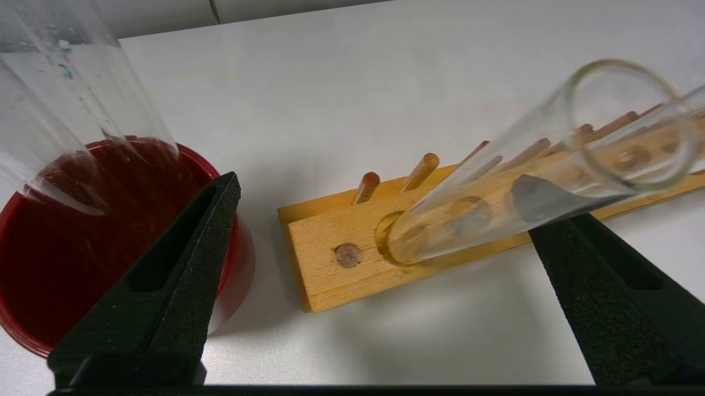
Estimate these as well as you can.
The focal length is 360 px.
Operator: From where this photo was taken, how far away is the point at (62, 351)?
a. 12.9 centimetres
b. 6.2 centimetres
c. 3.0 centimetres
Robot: b. 6.2 centimetres
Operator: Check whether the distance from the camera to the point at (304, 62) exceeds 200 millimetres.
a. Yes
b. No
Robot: a. Yes
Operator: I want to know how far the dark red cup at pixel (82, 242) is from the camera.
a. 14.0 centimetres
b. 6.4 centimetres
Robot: a. 14.0 centimetres
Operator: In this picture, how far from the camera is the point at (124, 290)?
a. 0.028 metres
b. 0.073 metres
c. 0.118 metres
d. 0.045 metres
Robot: b. 0.073 metres
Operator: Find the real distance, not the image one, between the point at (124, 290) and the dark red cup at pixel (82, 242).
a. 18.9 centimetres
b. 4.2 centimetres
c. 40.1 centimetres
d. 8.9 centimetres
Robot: d. 8.9 centimetres
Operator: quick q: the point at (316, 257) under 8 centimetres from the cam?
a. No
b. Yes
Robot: a. No
